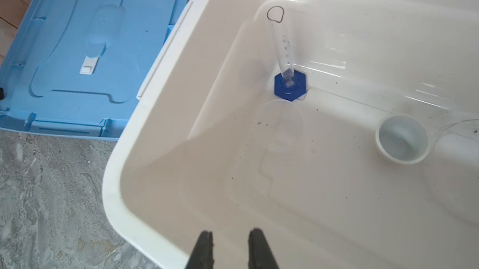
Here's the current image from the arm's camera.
The white bin located at (159, 151) closer than 2in to the fingertips?
no
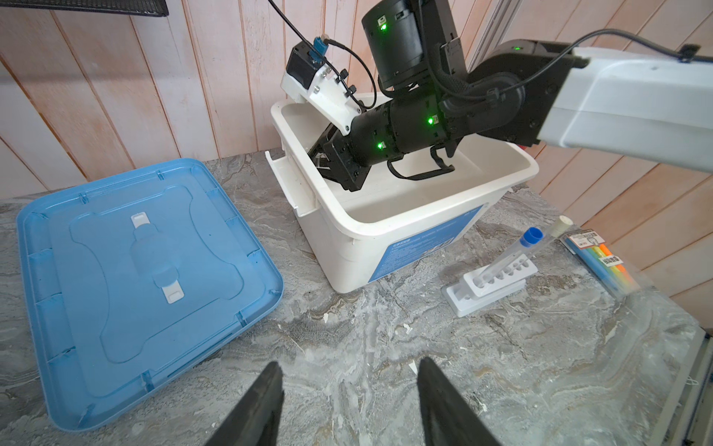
The white six-hole rack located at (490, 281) closer than 9in to the fingertips?
no
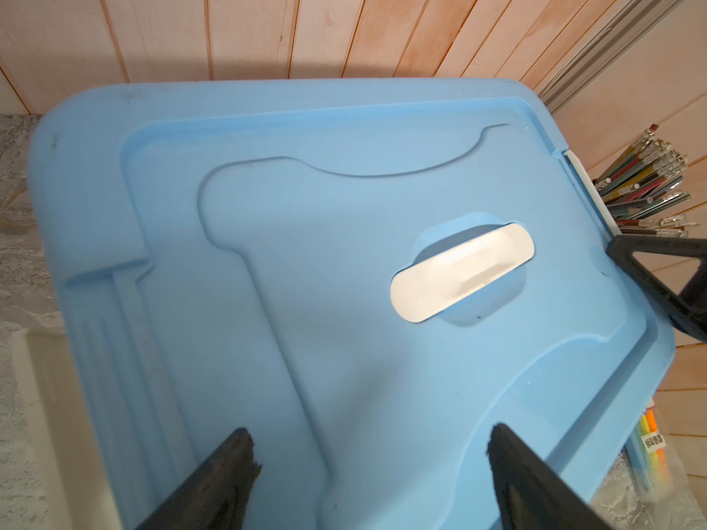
The lid located at (321, 229) closer than 8in to the fingertips?
yes
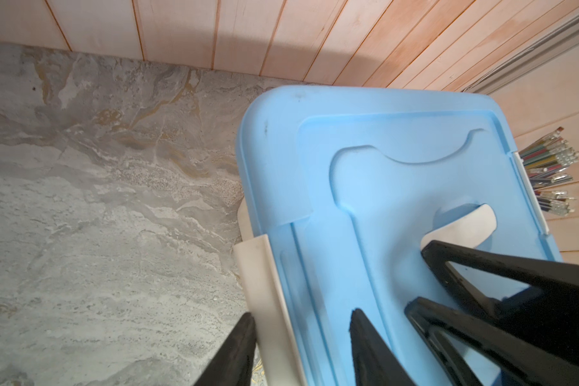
The white side latch located at (261, 284) closer than 0.4in to the fingertips?
no
